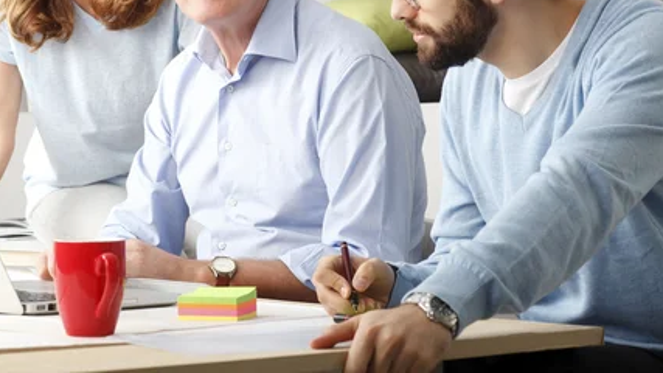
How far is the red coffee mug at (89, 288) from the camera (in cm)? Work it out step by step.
Endpoints: (89, 241), (89, 337)
Actual size ~ 10.1 cm
Size in pixels = 337 - 241 = 96 px
Focal length ~ 2170 px
Depth = focal length * actual size / size in pixels = 2170 * 10.1 / 96 = 228.3 cm
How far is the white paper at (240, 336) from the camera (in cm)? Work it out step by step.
Endpoints: (128, 340), (322, 331)
Actual size ~ 20.1 cm
Size in pixels = sqrt((322 - 128)**2 + (340 - 331)**2) = 194 px
Depth = focal length * actual size / size in pixels = 2170 * 20.1 / 194 = 224.8 cm
